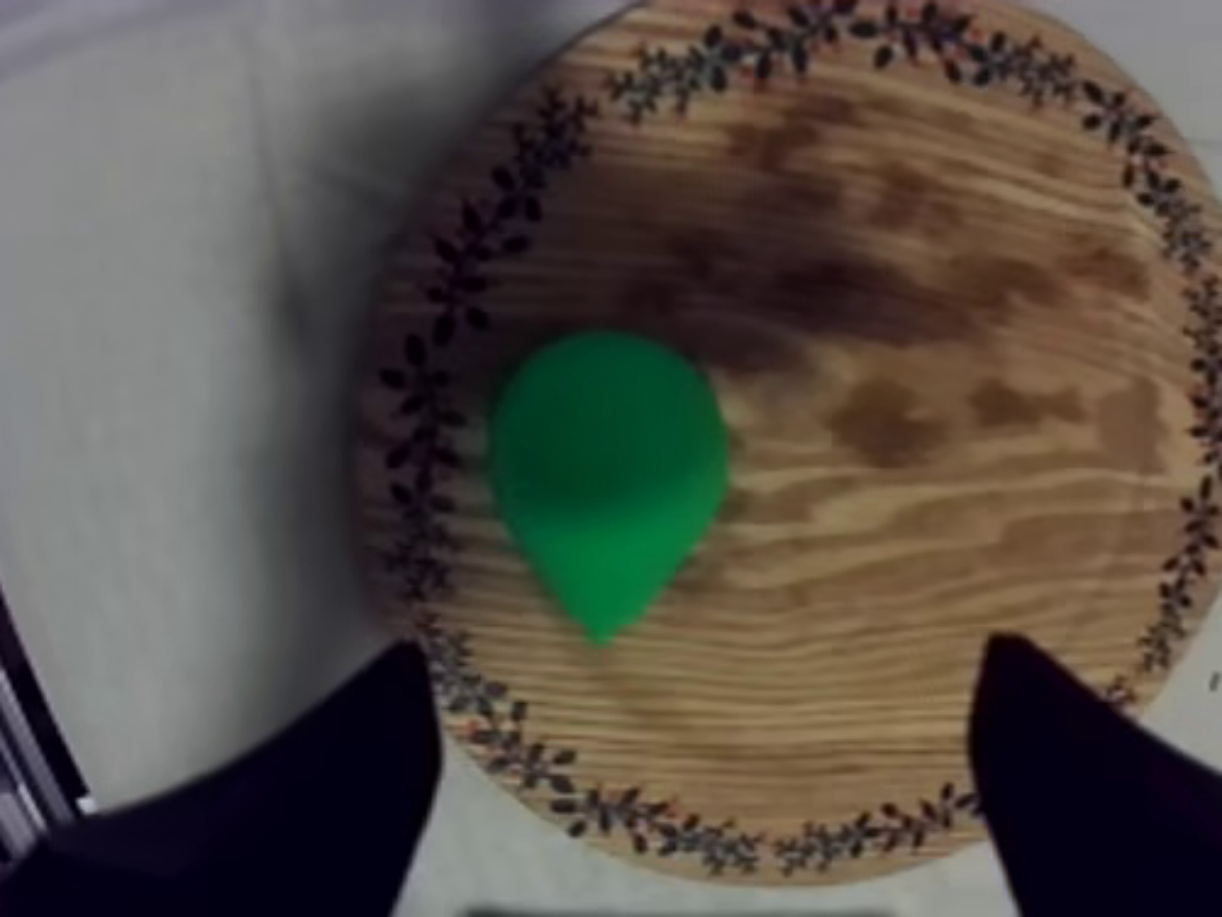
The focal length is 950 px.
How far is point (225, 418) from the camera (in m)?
0.242
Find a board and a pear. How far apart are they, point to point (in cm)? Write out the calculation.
Board: at (945, 415), depth ≈ 29.2 cm
Pear: at (611, 476), depth ≈ 22.0 cm
Gap across the image ≈ 9.6 cm
Depth gap = 29.2 - 22.0 = 7.2 cm
Straight-line distance = sqrt(gap across the image^2 + depth gap^2) = sqrt(9.6^2 + 7.2^2) = 12.0 cm
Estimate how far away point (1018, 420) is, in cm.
29.8
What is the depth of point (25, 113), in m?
0.203
